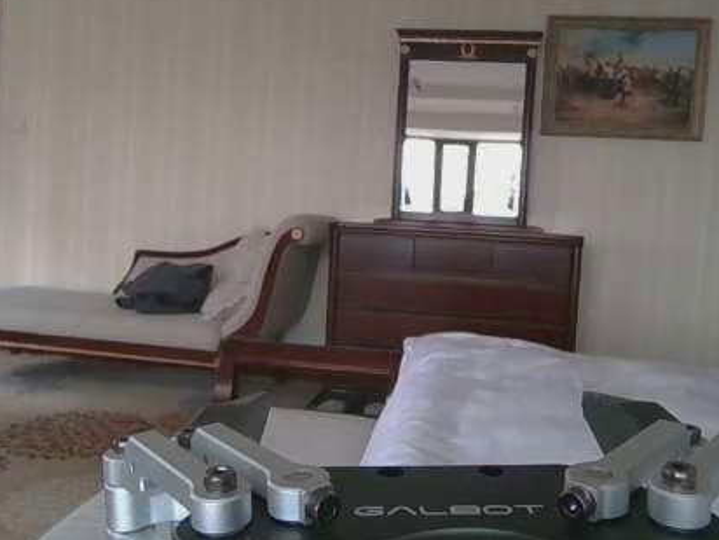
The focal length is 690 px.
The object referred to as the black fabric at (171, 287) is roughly 1.5 feet long.
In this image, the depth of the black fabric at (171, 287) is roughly 10.8 feet.
